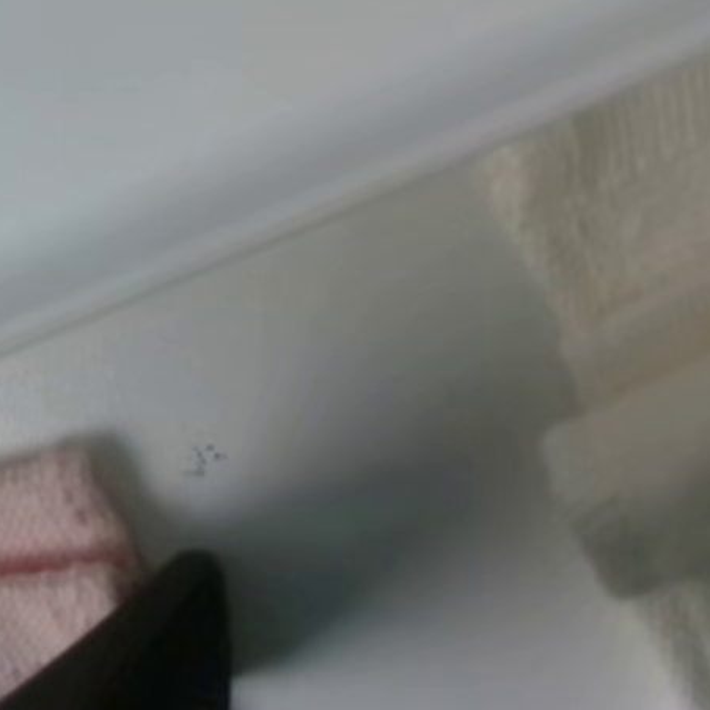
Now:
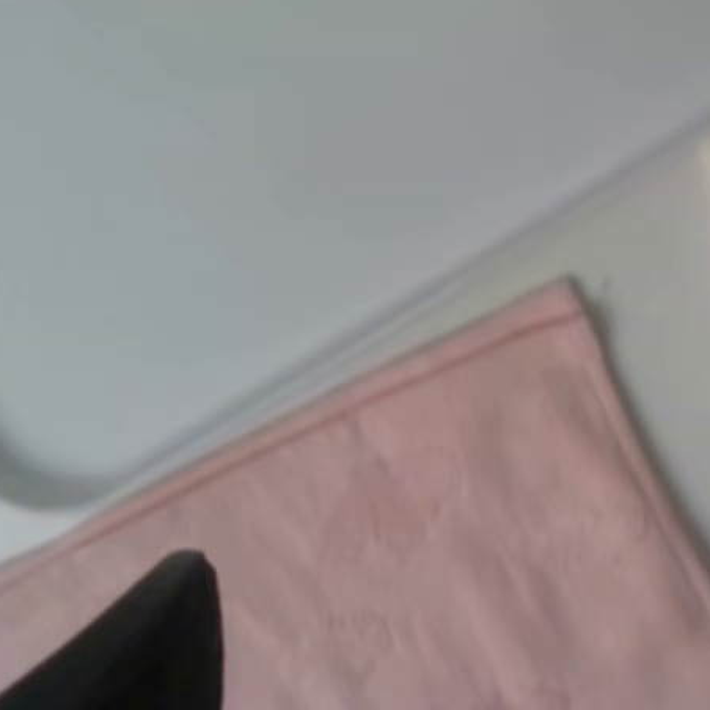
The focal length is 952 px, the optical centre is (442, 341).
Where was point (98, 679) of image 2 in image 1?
on the gripper
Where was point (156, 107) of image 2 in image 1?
out of view
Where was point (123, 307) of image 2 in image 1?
out of view
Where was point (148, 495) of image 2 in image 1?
out of view
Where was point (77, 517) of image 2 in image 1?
out of view
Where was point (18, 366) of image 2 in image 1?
out of view
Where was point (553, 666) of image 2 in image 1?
out of view
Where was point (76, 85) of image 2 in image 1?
out of view
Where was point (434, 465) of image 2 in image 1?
out of view
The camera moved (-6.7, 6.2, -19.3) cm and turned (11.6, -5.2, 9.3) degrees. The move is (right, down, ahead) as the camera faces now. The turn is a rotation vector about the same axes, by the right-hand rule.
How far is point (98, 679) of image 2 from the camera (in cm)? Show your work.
Match in image 1: it moves with the camera, so can't triangulate
Estimated depth: about 8.0 cm
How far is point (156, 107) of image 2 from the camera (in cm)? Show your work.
Match in image 1: out of view, so can't triangulate
Estimated depth: about 27.7 cm
